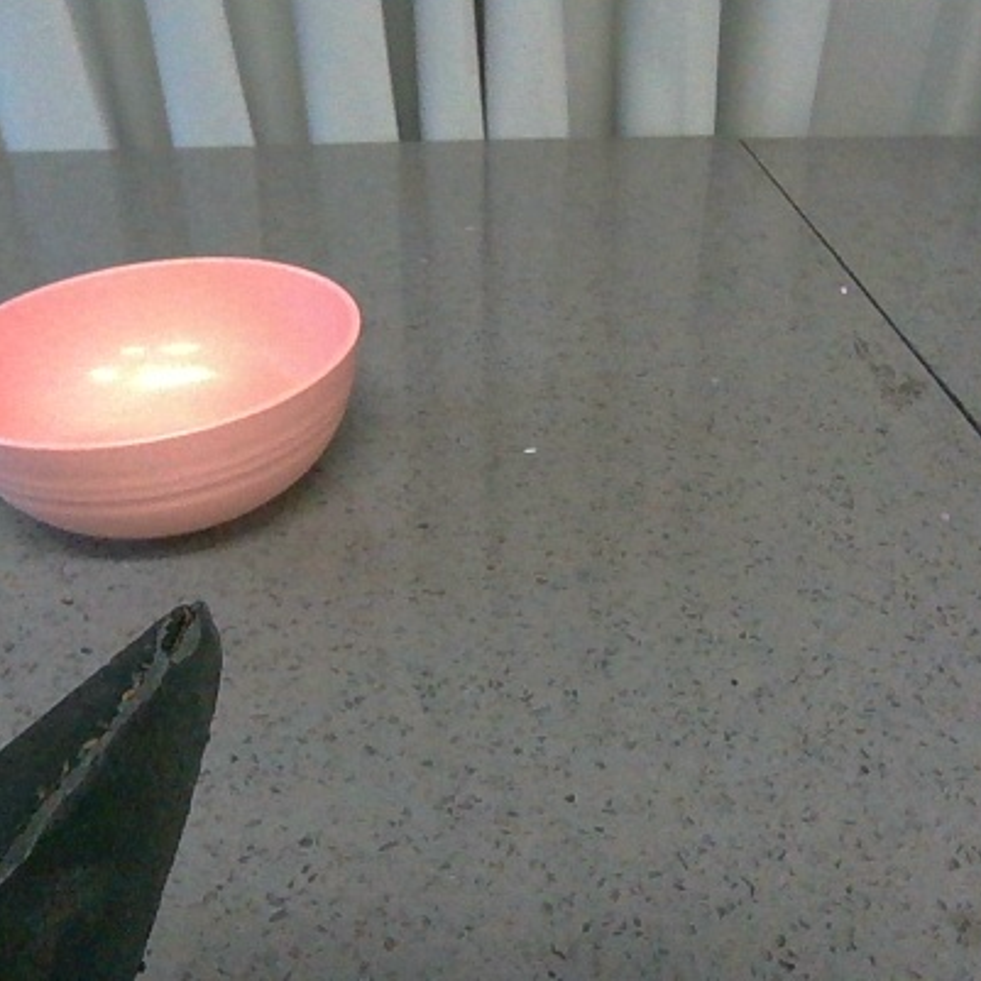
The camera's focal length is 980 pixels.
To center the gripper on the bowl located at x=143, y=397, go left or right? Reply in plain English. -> For the bowl located at x=143, y=397, it's left.
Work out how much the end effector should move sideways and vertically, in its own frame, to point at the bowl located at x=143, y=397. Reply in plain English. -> Shift 15 cm left and 11 cm down.
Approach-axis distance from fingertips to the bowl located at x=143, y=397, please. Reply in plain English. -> Roughly 24 cm.
